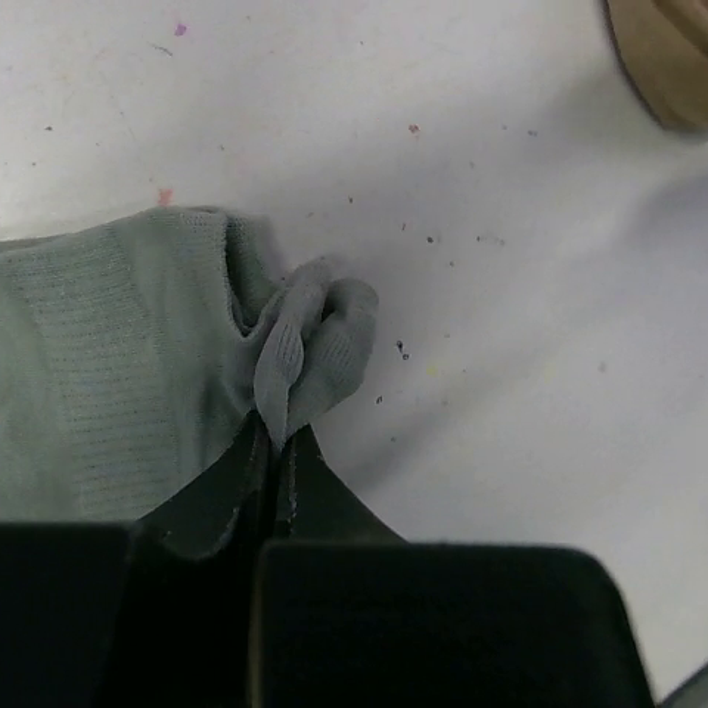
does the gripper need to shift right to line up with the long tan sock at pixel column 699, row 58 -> yes
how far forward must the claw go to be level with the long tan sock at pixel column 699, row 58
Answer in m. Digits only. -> 0.082
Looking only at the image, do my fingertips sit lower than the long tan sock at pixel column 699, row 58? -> yes
